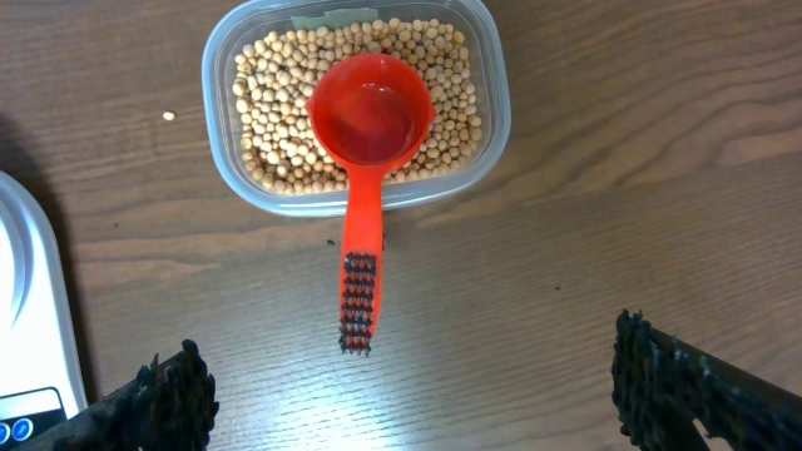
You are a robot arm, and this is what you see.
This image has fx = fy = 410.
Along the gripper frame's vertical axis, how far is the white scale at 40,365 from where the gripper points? 4.6 in down
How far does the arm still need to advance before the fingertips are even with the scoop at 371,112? about 6.2 in
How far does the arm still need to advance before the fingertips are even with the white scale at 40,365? about 4.8 in
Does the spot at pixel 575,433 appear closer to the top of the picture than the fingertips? no
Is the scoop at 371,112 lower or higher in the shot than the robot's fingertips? higher
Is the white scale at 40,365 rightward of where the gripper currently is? no
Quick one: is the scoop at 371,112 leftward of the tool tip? yes
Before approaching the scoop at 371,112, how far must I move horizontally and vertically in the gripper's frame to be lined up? 0.6 in left and 1.3 in up
